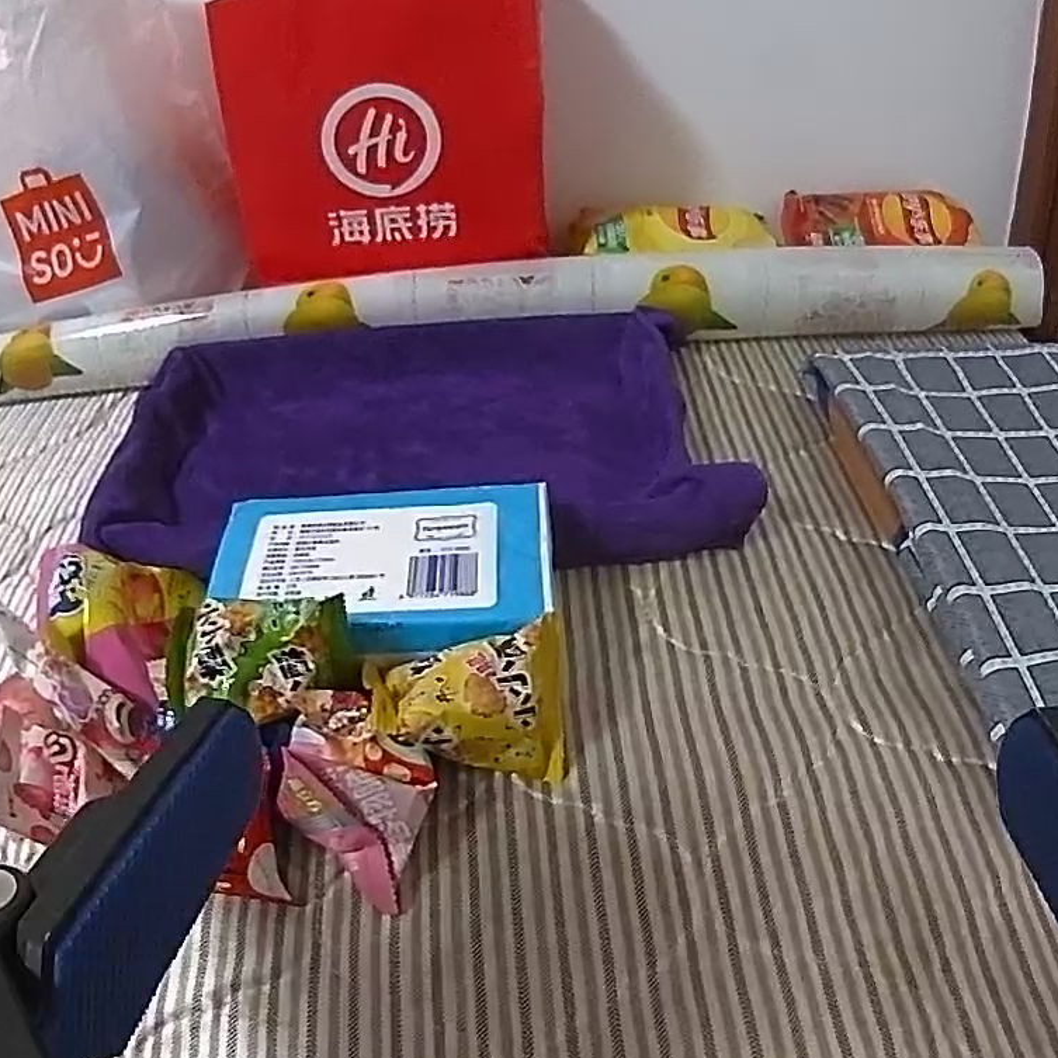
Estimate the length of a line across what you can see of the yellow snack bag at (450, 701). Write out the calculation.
Actual size ≈ 7.6 cm
Opposite edges: (373, 704), (563, 698)
Size in pixels = sqrt((563 - 373)^2 + (704 - 698)^2) = 190 px
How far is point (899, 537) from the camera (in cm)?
45.6
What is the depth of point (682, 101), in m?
0.684
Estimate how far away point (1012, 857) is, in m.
0.310
